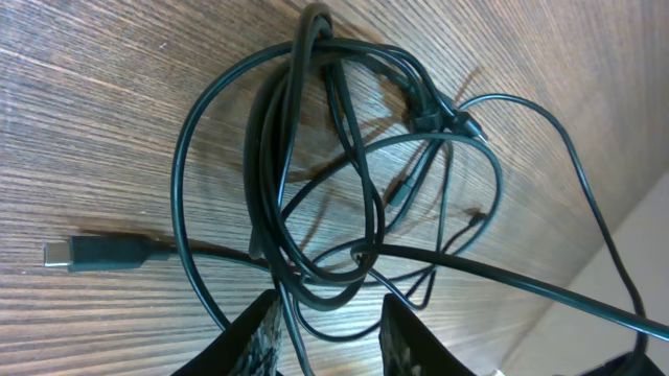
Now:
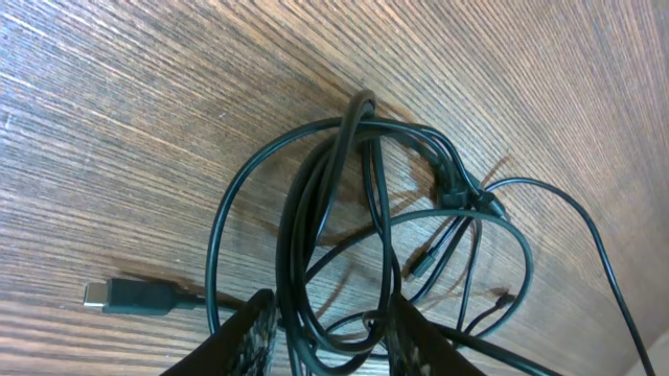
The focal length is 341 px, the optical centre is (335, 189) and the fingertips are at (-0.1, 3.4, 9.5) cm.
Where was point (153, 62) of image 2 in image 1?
out of view
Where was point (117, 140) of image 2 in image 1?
[40, 83]
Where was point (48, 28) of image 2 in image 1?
out of view
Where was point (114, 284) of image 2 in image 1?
[75, 243]
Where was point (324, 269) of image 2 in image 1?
[299, 207]
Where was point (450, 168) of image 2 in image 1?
[420, 90]
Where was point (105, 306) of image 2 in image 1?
[69, 265]
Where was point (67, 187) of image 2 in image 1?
out of view
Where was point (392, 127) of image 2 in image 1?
[354, 49]
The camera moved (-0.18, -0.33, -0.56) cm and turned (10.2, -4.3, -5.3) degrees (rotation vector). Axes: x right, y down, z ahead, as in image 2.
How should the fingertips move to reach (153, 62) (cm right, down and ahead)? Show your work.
Match in image 1: out of view, so can't triangulate
Depth: about 10.6 cm
Right of the camera = (x - centre x) * depth / focal length = (153 - 335) * 10.6 / 341 = -5.7 cm
Down from the camera = (y - centre y) * depth / focal length = (62 - 189) * 10.6 / 341 = -3.9 cm
Offset = (right, down, depth) - fingertips = (-5.7, -3.9, 10.6) - (-0.1, 3.4, 9.5) = (-5.6, -7.3, 1.1) cm
If I closed now, would that point be between the fingertips? no
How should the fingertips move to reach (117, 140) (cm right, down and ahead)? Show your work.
Match in image 1: (40, 83)
Lens distortion: small
Corrected for the turn = (40, 83) rotated by (-10.2, 4.3, 5.3) degrees = (100, 128)
Shift in x = 100 - 117 = -17 px
Pixels from centre = 100 - 335 = -235 px
Depth = (focal length * move right - pixels from centre * move ahead) / shift = (341 * (-0.18) - (-235) * (-0.56)) / (-17) = (-61.38 - 131.6) / (-17) = -192.98 / (-17) = 11.4 cm
Right of the camera = (x - centre x) * depth / focal length = (117 - 335) * 11.4 / 341 = -7.3 cm
Down from the camera = (y - centre y) * depth / focal length = (140 - 189) * 11.4 / 341 = -1.6 cm
Offset = (right, down, depth) - fingertips = (-7.3, -1.6, 11.4) - (-0.1, 3.4, 9.5) = (-7.2, -5.0, 1.9) cm
If I closed now, would that point be between the fingertips? no
